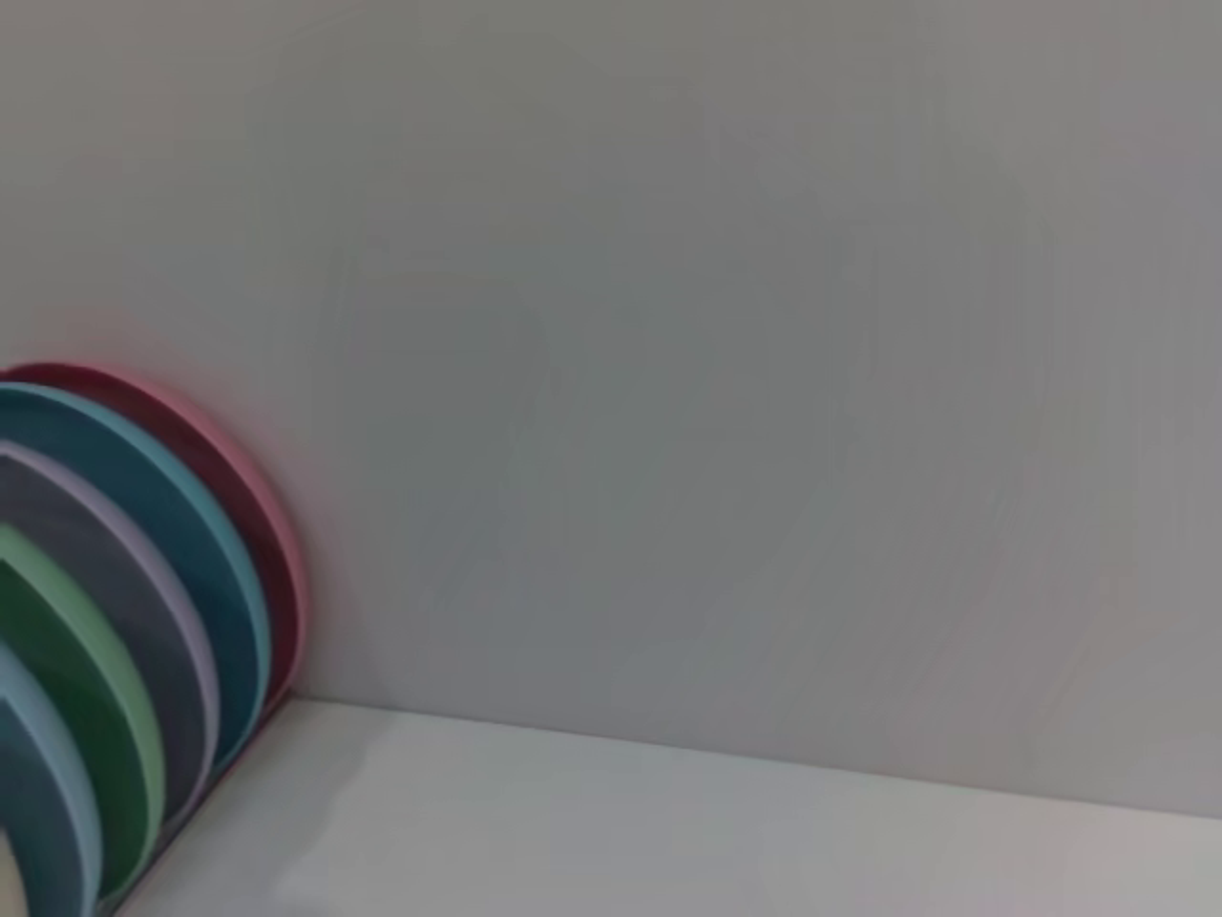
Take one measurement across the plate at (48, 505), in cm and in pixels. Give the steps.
Actual size ≈ 14.1 cm
Edge pixels: (36, 453), (209, 767)
Apparent size = √((209 − 36)² + (767 − 453)²) = 359 px
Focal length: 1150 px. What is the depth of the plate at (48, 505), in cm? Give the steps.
Depth = focal length × actual size ÷ apparent size = 1150 × 14.1 ÷ 359 = 45.2 cm
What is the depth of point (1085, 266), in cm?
36.6
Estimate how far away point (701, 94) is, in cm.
37.2
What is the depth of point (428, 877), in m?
0.481
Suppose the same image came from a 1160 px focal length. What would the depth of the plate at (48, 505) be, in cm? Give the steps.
Depth = focal length × actual size ÷ apparent size = 1160 × 14.1 ÷ 359 = 45.6 cm
